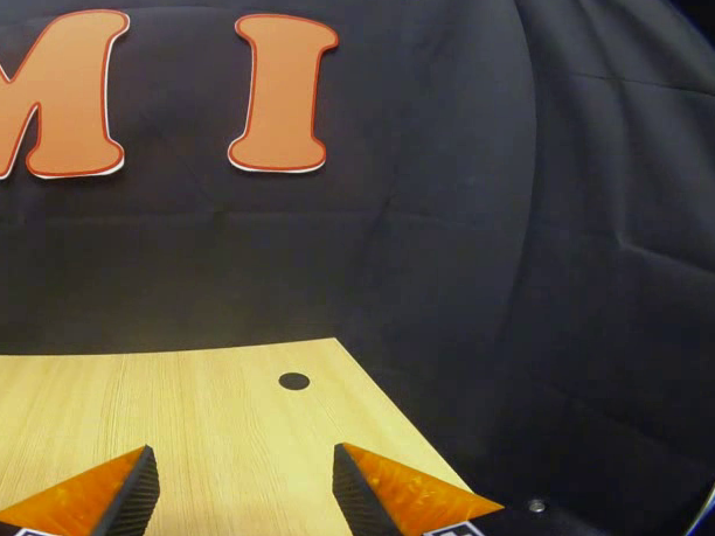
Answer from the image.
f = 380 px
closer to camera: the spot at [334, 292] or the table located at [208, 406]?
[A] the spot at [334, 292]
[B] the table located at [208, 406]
B
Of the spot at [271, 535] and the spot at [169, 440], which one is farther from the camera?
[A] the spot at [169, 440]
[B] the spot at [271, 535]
A
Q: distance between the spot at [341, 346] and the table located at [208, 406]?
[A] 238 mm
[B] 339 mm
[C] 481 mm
B
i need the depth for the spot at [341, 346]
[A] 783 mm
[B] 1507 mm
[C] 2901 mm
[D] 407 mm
A
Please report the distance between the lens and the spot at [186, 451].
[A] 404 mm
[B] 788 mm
A
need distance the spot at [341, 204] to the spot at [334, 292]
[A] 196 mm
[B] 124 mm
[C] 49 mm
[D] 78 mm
A
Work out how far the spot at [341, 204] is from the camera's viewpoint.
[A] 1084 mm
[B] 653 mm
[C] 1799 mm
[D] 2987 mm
B
